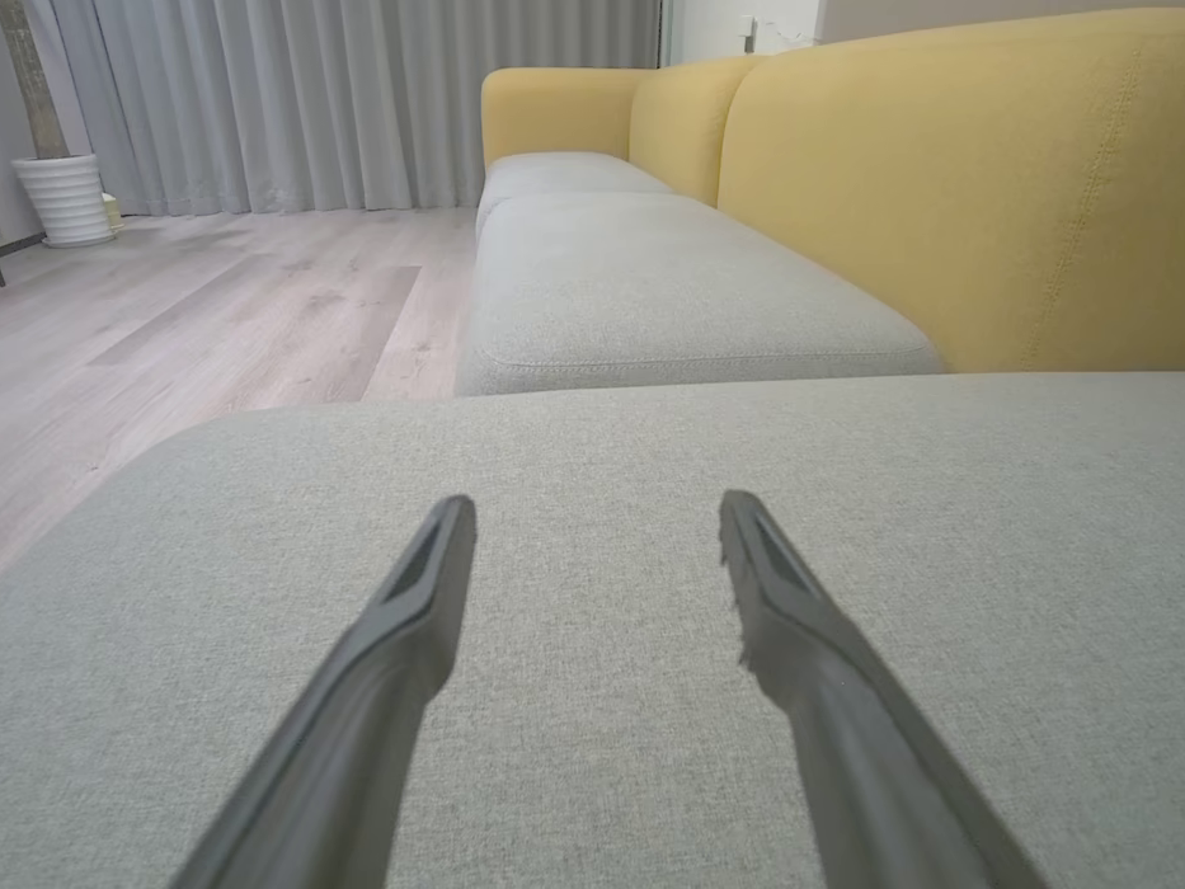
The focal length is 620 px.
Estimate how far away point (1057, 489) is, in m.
0.347
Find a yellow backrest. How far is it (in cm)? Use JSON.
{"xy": [1047, 173], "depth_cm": 61.5}
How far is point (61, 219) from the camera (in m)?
2.668
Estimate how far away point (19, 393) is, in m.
1.368
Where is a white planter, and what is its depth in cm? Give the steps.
Position in the image: (60, 179)
Edge pixels: (34, 207), (102, 191)
Size in the image = √((102 - 34)² + (207 - 191)²) = 70 px
Physical size ≈ 28.6 cm
Depth = focal length × physical size / size in the image = 620 × 28.6 / 70 = 253.3 cm
